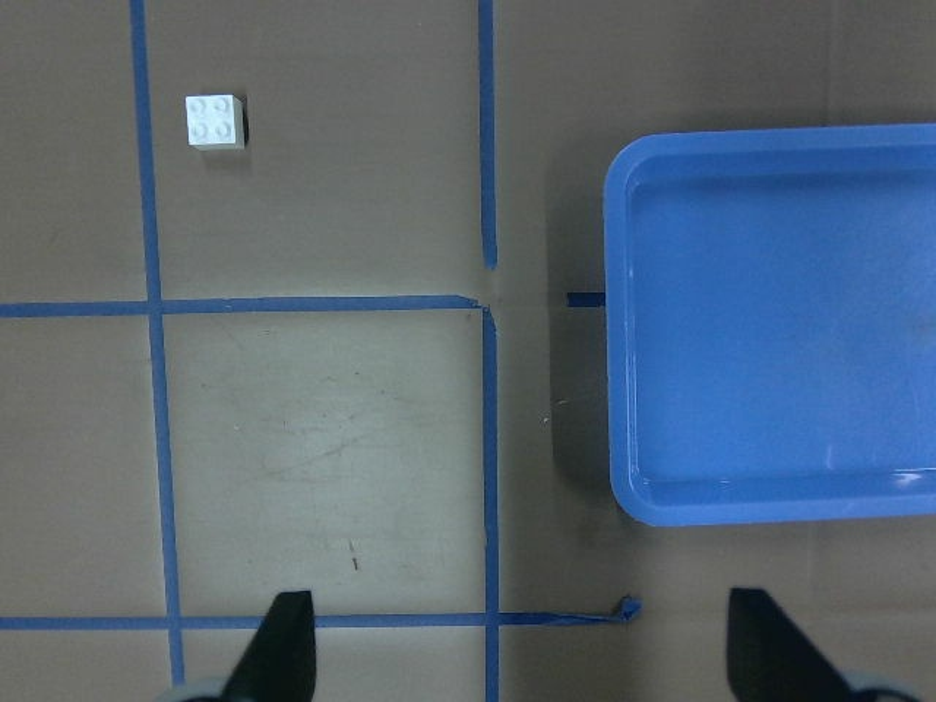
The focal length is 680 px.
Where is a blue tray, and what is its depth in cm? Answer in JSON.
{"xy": [771, 255], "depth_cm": 48.0}
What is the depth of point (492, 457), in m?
0.50
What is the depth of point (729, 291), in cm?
48.2
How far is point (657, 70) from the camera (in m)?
0.47
